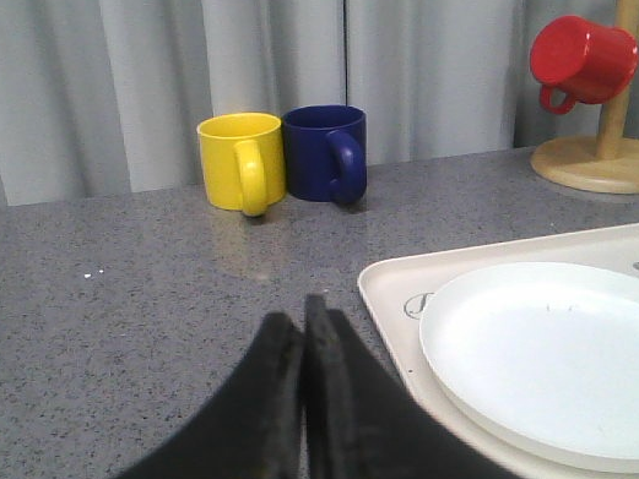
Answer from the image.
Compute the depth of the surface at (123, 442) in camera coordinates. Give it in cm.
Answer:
Around 34.8cm.
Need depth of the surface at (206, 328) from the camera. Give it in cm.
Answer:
It's roughly 44.0cm from the lens.
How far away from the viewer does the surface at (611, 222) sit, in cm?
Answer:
Roughly 55.4cm from the viewpoint.
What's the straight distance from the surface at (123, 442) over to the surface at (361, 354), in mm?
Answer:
approx 296mm
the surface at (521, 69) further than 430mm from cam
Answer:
Yes
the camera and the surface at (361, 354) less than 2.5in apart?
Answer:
No
